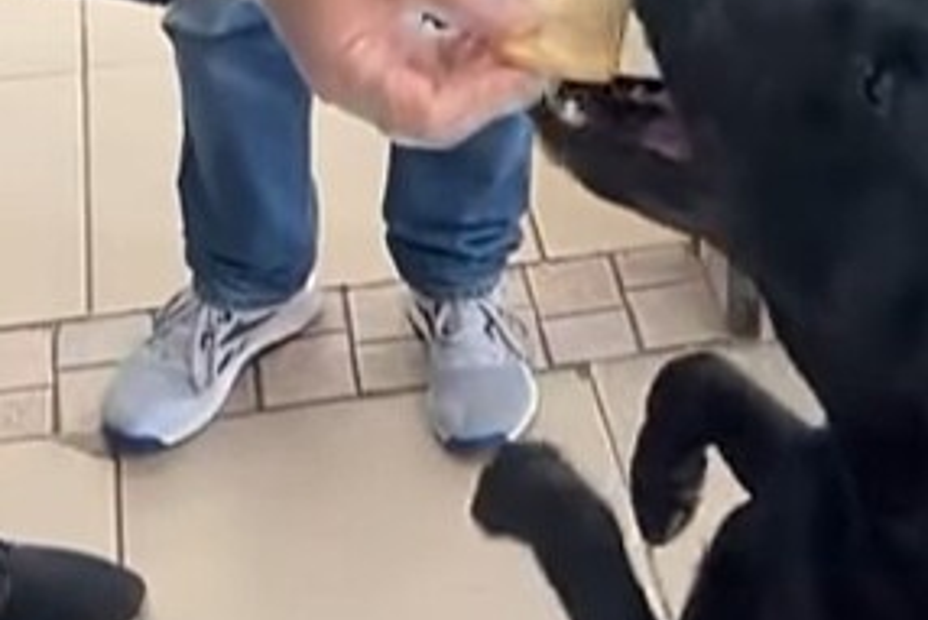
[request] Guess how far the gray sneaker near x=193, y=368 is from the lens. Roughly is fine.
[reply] Roughly 13 feet.
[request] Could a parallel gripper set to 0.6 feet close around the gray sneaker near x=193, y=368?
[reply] yes
